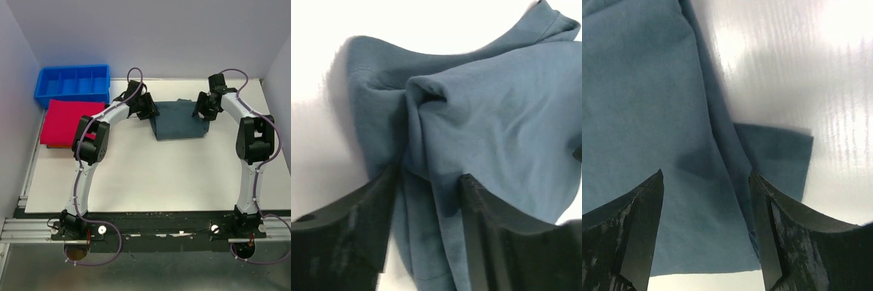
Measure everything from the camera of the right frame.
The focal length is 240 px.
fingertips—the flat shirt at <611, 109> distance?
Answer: The fingertips are 3.7 inches from the flat shirt at <611, 109>.
